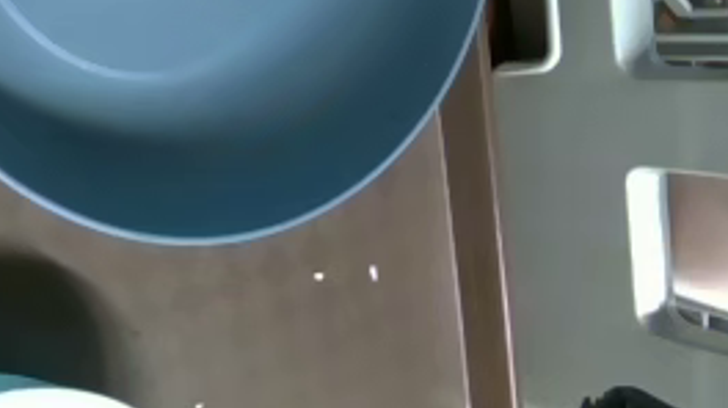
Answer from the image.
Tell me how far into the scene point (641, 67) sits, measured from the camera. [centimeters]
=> 32.8 cm
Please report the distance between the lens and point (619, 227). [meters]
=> 0.349 m
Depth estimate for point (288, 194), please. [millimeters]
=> 263 mm
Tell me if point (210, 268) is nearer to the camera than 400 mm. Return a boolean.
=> True
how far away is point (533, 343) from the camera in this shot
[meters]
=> 0.392 m
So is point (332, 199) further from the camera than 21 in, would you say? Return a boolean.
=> False
